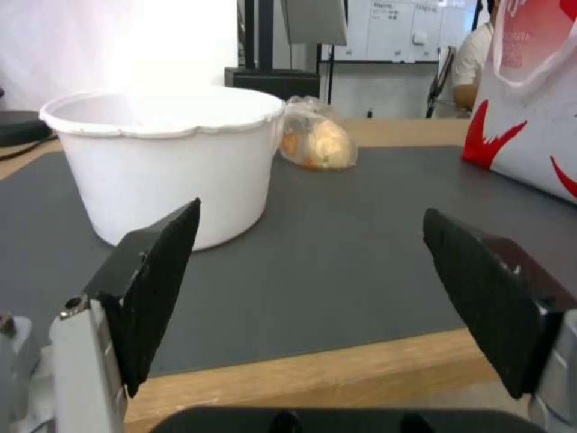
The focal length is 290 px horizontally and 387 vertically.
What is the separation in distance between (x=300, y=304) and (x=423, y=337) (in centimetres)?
9.1

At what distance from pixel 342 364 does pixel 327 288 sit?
0.200 ft

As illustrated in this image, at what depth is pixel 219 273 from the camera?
0.253 metres

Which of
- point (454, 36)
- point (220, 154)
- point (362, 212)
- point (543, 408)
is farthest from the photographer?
point (454, 36)

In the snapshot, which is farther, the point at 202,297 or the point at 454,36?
the point at 454,36

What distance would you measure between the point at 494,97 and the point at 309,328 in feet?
1.458

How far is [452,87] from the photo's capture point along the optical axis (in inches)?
81.32

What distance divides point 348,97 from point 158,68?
267.0 centimetres

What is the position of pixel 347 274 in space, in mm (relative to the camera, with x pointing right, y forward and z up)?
(52, 260, -37)

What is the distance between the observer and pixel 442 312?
22.8cm

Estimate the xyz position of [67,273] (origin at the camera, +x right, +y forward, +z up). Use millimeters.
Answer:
(-186, 242, -34)

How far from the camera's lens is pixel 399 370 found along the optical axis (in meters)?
0.192

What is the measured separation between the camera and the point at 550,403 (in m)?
0.073

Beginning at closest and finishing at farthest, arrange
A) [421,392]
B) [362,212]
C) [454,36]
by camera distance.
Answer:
[421,392] → [362,212] → [454,36]

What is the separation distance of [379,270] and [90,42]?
2.448 ft

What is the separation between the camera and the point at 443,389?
204 mm

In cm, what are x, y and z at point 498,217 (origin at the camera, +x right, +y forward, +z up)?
(26.2, 36.1, 0.1)

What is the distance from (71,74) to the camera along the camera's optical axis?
2.197 feet

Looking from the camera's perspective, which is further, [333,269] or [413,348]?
[333,269]

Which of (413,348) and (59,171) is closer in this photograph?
(413,348)

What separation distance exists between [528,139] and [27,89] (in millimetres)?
984

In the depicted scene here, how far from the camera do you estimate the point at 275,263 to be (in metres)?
0.269

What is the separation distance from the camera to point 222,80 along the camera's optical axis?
2.402 ft
